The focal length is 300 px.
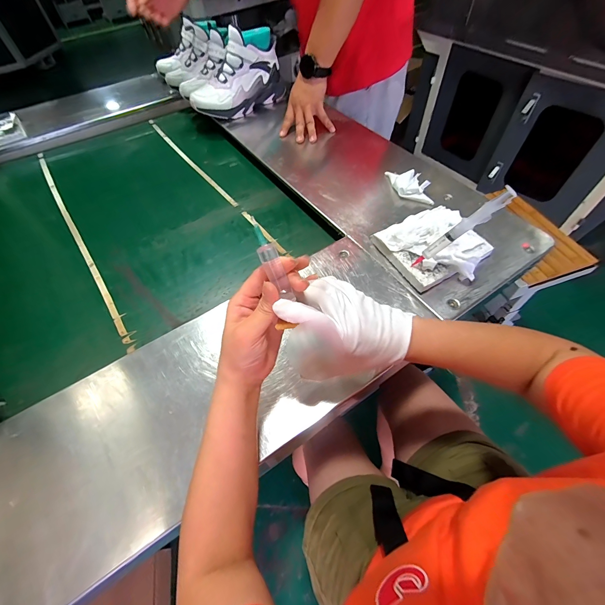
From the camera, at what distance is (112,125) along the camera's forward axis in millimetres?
905

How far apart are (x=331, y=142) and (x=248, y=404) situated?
74.2 cm

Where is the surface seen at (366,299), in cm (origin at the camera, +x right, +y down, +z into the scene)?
(7.0, -0.3, 33.0)

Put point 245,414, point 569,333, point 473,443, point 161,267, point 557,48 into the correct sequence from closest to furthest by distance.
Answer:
point 245,414 → point 473,443 → point 161,267 → point 557,48 → point 569,333

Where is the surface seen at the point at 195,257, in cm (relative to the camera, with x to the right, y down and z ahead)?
(-20.9, -8.8, 59.0)

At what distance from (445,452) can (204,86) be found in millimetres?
998

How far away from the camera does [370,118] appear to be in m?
0.905

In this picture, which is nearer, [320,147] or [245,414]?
[245,414]

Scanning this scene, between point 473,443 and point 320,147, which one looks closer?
point 473,443

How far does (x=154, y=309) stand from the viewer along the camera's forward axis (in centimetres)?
52.3

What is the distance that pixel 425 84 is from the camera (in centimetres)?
159.7

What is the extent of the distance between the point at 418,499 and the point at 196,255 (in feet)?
1.877

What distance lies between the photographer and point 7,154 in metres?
0.807

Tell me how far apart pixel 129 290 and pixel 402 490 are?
0.603 meters

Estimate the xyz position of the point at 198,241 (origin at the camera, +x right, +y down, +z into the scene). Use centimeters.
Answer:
(-21.2, -12.4, 61.4)

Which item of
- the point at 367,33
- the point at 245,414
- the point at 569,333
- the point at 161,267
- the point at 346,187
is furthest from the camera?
the point at 569,333

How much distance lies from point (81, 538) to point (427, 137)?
6.842 ft

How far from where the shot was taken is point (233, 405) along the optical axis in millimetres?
299

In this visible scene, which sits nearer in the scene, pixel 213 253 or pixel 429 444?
pixel 429 444

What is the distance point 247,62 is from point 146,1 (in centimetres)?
24.0

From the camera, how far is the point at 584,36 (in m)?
0.998

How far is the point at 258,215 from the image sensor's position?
65.3 centimetres

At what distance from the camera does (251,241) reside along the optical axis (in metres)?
0.600
